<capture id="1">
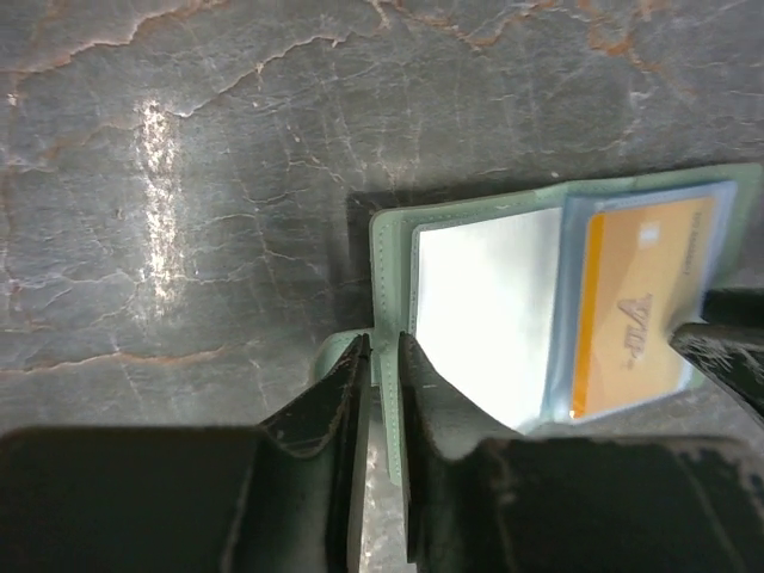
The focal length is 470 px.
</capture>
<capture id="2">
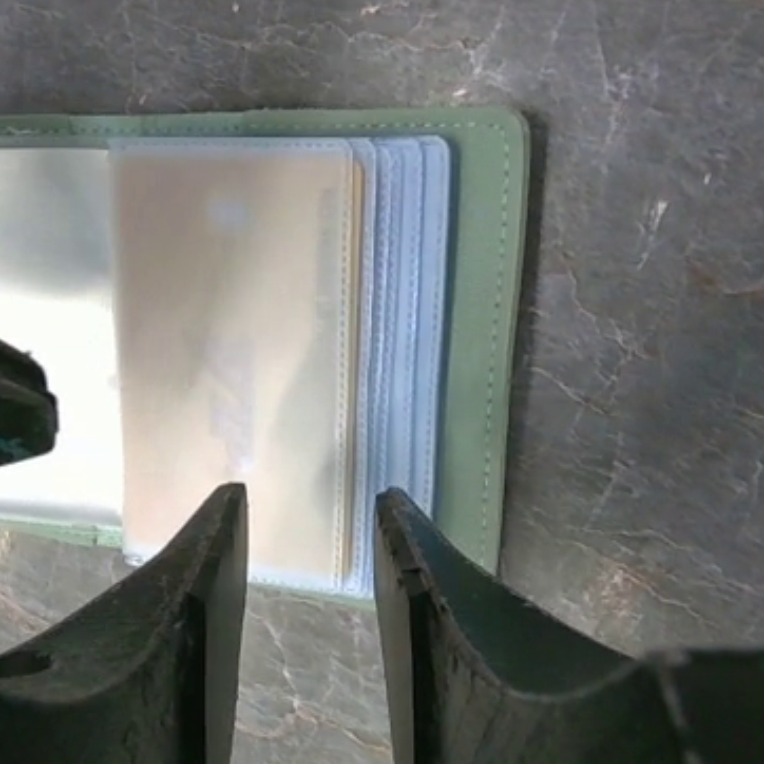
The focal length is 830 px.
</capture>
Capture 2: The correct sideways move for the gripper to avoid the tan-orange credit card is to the right.
